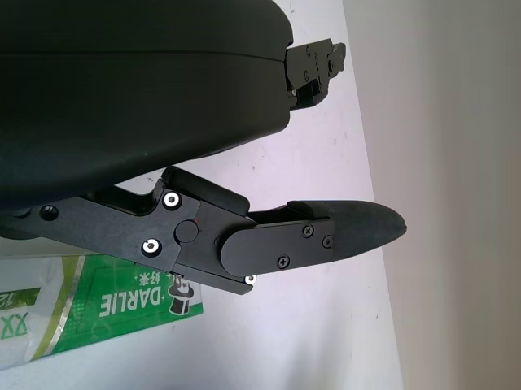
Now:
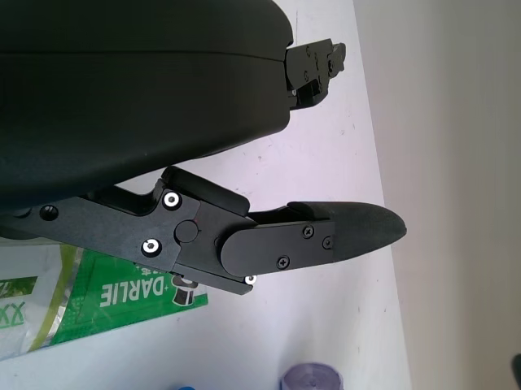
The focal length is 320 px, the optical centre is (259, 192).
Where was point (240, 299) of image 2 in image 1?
[235, 306]
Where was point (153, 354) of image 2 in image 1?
[149, 362]
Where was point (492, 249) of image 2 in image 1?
[481, 256]
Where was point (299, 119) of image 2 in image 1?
[292, 130]
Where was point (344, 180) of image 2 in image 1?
[336, 189]
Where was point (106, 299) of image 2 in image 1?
[105, 309]
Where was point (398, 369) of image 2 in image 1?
[391, 375]
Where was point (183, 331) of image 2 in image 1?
[179, 339]
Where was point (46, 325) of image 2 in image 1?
[48, 335]
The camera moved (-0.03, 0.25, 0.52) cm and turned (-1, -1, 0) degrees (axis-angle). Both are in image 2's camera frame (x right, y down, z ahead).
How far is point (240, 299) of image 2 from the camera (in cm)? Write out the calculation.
In image 1: (235, 306)
Lens distortion: small
With the camera's turn undone = (235, 306) rotated by (1, 1, 0) degrees = (241, 300)
Disparity in x = 241 - 240 = 1 px, too small to triangulate
Depth: about 17.9 cm
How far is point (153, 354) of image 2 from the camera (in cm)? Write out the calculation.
In image 1: (149, 362)
Lens distortion: small
With the camera's turn undone = (149, 362) rotated by (1, 1, 0) degrees = (156, 354)
Disparity in x = 156 - 153 = 3 px, too small to triangulate
Depth: about 13.6 cm
